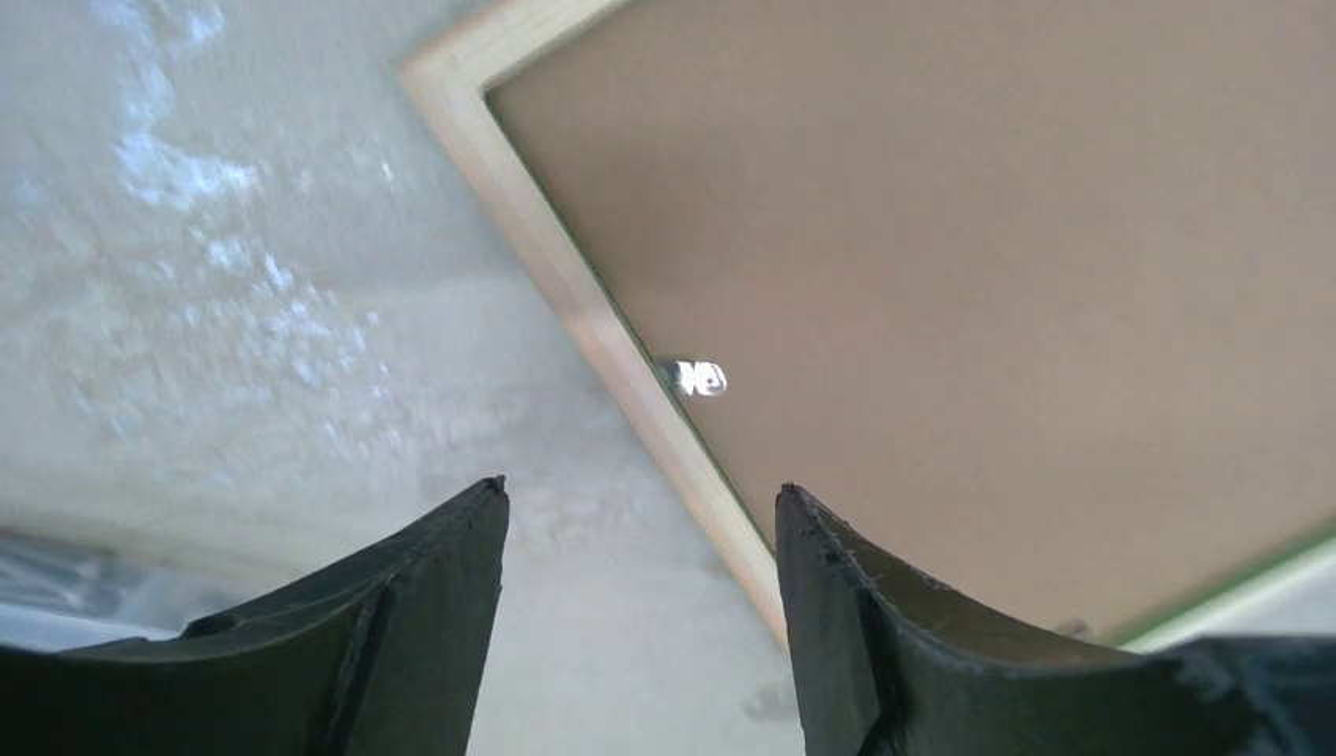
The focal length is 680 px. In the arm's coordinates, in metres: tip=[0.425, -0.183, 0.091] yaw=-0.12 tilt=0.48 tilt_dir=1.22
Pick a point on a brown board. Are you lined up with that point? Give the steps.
Brown board: at (961, 211)
Spot straight below the gripper: (623, 373)
Offset right in the image ≈ 0.105 m
Offset up in the image ≈ 0.052 m
Image right, in the arm's axes = (cos(yaw), sin(yaw)) = (cos(-0.12), sin(-0.12)) = (0.993, -0.120)
Image up, in the arm's axes = (-sin(yaw), cos(yaw)) = (0.120, 0.993)
Move = offset right × image right + offset up × image up = 0.105 × (0.993, -0.120) + 0.052 × (0.120, 0.993) = (0.111, 0.039) m
Target = tip + move = (0.425, -0.183) + (0.111, 0.039) = (0.536, -0.144) m
Distance to move = √(0.111² + 0.039²) = 0.118 m
Lined up (within 0.02 m)? 0.118 ≥ 0.02, so no
